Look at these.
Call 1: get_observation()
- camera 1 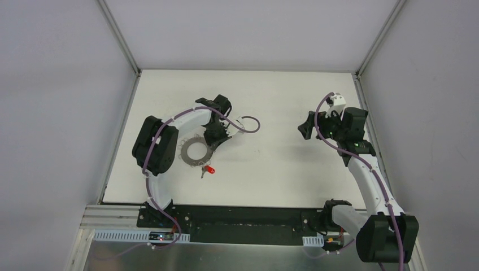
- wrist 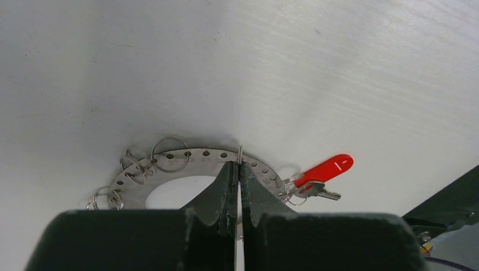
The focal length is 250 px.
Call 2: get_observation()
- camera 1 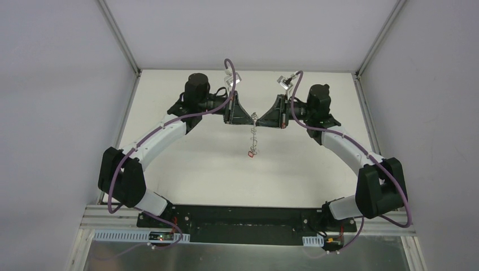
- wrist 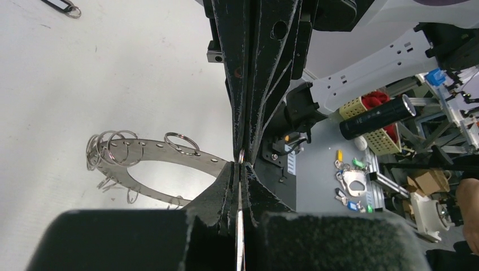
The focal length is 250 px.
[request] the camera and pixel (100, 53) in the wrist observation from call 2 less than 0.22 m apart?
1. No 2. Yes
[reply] 1
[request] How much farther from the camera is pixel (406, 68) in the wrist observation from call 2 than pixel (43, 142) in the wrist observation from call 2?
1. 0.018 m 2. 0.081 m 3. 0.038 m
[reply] 2
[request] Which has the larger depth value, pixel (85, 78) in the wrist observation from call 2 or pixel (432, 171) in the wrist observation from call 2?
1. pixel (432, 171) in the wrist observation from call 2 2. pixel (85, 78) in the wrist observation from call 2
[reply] 1
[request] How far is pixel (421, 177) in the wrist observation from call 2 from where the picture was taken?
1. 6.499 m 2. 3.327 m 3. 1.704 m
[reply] 2
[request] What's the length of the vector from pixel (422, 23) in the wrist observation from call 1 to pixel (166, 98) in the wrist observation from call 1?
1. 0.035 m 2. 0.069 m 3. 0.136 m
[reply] 3
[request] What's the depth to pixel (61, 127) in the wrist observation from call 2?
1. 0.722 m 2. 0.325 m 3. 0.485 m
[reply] 2
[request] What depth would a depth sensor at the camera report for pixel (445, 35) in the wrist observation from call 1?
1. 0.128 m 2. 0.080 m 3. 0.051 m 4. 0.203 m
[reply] 1
